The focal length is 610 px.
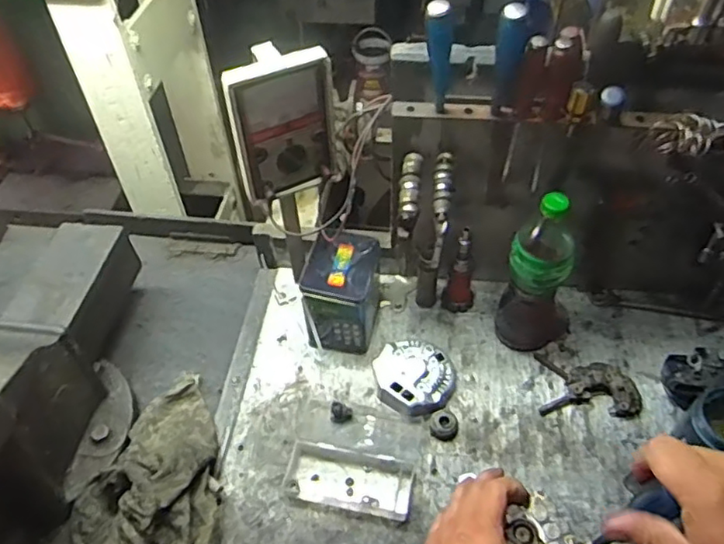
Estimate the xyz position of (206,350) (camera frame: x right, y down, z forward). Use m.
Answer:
(-0.250, 0.126, 0.982)

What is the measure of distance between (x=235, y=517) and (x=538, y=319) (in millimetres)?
503

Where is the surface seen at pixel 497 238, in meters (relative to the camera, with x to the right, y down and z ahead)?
(0.200, -0.050, 0.899)

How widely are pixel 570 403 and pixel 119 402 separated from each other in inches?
25.20

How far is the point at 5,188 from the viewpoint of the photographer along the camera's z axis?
1.480m

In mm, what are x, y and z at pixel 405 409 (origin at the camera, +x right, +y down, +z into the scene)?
(59, 186, 828)

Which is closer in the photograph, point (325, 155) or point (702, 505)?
point (702, 505)

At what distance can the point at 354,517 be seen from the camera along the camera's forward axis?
759 mm

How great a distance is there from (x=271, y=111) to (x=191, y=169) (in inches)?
36.56

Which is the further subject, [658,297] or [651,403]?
[658,297]

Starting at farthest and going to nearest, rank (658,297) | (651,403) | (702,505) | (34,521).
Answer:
(658,297), (651,403), (34,521), (702,505)

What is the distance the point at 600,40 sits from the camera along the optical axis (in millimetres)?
648

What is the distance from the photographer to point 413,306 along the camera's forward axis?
980 mm

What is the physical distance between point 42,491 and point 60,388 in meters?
0.123

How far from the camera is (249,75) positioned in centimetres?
67.9

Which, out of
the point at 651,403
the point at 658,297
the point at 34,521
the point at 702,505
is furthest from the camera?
the point at 658,297

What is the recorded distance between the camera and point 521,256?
0.781 meters

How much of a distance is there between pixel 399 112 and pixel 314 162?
0.432 feet

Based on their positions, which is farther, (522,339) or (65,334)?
(522,339)

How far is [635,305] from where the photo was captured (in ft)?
3.166

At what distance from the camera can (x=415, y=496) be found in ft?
2.539

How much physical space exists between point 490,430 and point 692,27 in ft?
1.772

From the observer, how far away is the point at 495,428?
0.834 meters
